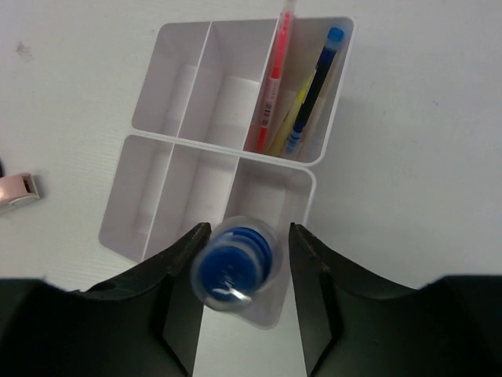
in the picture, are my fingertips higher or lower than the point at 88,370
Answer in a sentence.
The fingertips are higher in the picture.
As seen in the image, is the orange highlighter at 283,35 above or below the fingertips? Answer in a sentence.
The orange highlighter at 283,35 appears above the fingertips in the image.
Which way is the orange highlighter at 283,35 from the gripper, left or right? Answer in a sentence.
The orange highlighter at 283,35 is positioned to the gripper's right.
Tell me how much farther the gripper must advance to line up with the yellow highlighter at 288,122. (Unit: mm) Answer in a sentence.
Counting only the direction the gripper points, the yellow highlighter at 288,122 is ahead of the jaw tips by 135 millimeters.
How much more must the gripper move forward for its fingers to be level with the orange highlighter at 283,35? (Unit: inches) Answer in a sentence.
To be level with the orange highlighter at 283,35, the gripper must still advance 5.2 inches.
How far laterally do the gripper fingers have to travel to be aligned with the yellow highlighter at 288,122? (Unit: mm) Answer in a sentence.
The lateral move that lines the hand up with the yellow highlighter at 288,122 is 33 millimeters right.
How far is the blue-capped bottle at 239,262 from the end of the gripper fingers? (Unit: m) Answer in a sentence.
The gap between the jaw tips and the blue-capped bottle at 239,262 is about 0.042 meters.
